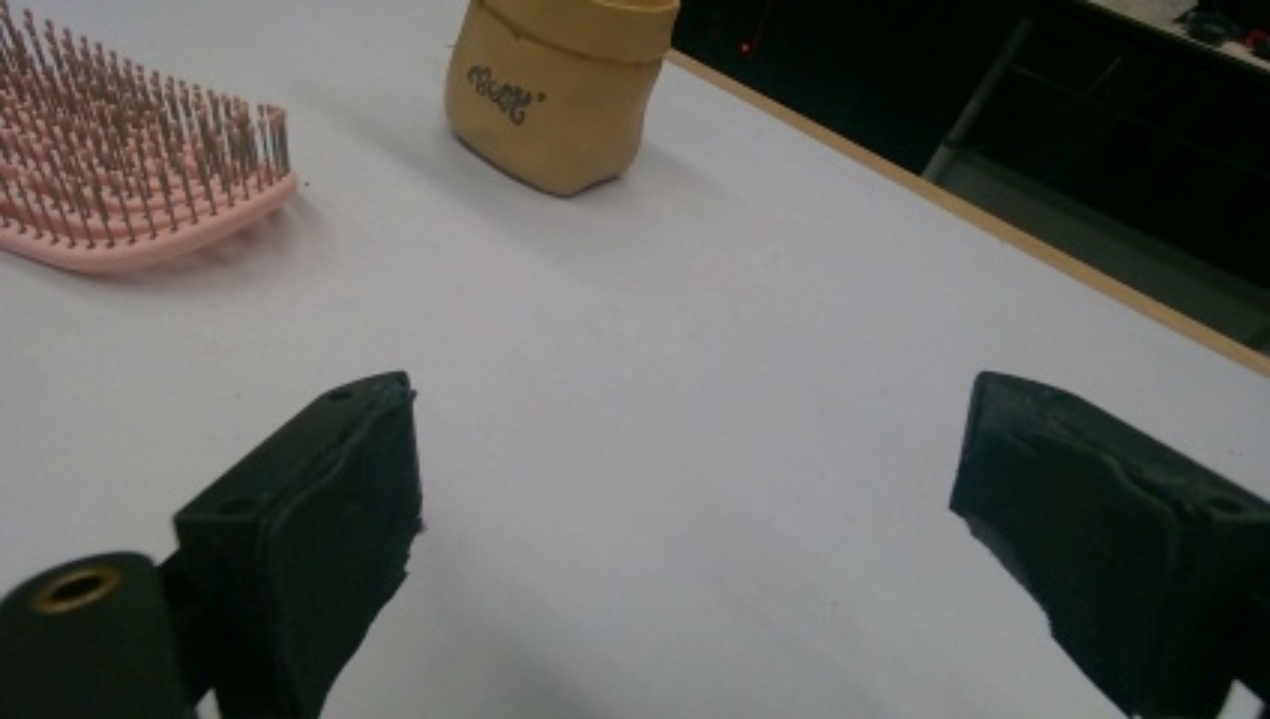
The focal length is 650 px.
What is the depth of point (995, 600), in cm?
17.4
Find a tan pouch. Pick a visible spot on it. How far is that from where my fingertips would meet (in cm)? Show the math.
Where the fingertips would meet: pixel (684, 409), depth: about 11.2 cm
Tan pouch: pixel (561, 91), depth: about 24.1 cm
Ahead = object depth - fingertip depth = 24.1 - 11.2 = 12.9 cm
Right of the fingertips: about -3.5 cm
Down from the fingertips: about -10.8 cm
Total distance = sqrt(ahead^2 + right^2 + down^2) = sqrt(12.9^2 + (-3.5)^2 + (-10.8)^2) = 17.2 cm
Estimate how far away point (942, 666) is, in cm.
15.4
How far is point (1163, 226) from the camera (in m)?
1.368
